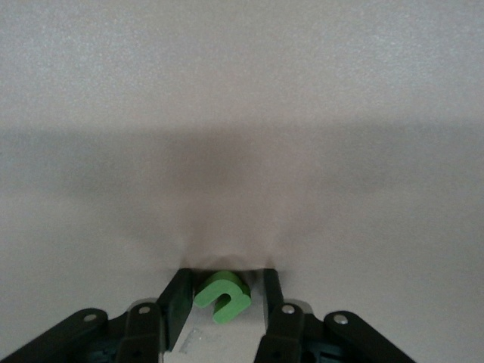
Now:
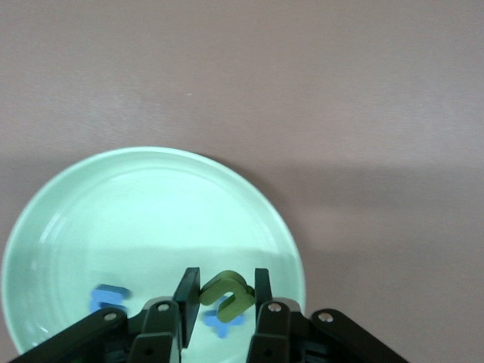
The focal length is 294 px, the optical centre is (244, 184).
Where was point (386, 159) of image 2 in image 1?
out of view
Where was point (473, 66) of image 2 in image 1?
out of view
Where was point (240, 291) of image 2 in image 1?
moved
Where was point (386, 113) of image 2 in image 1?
out of view
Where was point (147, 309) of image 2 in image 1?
on the gripper
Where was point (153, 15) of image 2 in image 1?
out of view
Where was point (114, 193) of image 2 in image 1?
out of view
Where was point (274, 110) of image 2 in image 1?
out of view
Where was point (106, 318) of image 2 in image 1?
on the gripper
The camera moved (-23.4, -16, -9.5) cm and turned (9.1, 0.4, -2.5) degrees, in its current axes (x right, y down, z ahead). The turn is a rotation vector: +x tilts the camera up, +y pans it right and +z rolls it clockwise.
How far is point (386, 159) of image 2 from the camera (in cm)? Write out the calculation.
In image 1: out of view, so can't triangulate
Depth ≈ 21.0 cm
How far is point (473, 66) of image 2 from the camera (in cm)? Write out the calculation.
In image 1: out of view, so can't triangulate
Depth ≈ 20.3 cm
